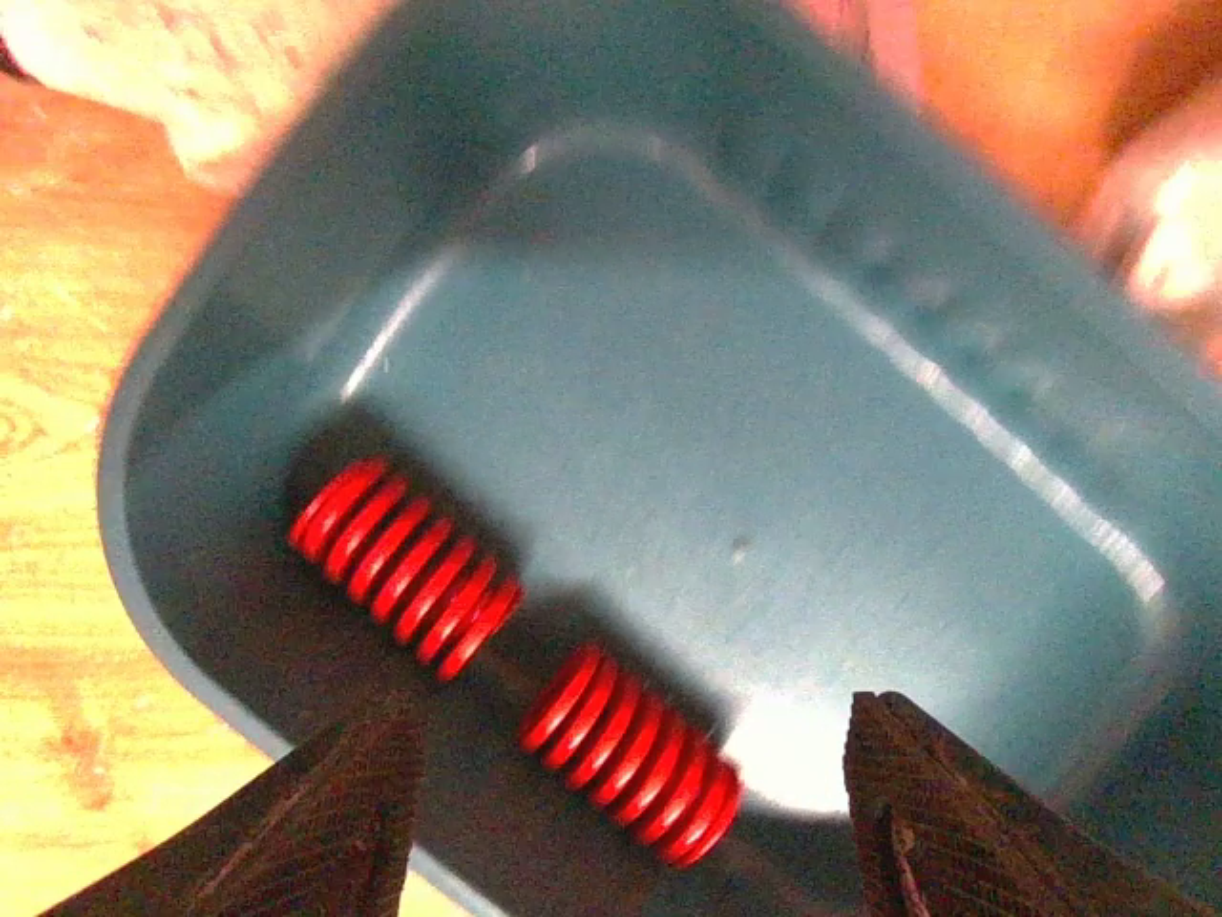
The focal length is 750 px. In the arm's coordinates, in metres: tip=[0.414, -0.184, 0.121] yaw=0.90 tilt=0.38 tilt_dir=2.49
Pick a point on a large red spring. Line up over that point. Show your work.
Large red spring: at (379, 539)
Going straight down, the gripper lands at: (635, 568)
Offset right in the picture ≈ -0.059 m
Offset up in the picture ≈ 0.012 m
Picture right, in the arm's axes = (cos(yaw), sin(yaw)) = (cos(0.90), sin(0.90)) = (0.622, 0.783)
Picture up, in the arm's axes = (-sin(yaw), cos(yaw)) = (-0.783, 0.622)
Move = offset right * picture right + offset up * picture up = -0.059 * (0.622, 0.783) + 0.012 * (-0.783, 0.622) = (-0.046, -0.039) m
Target = tip + move = (0.414, -0.184) + (-0.046, -0.039) = (0.368, -0.223) m
Distance to move = sqrt((-0.046)^2 + (-0.039)^2) = 0.060 m
Lined up before moving (within 0.02 m)? 0.060 >= 0.02, so no
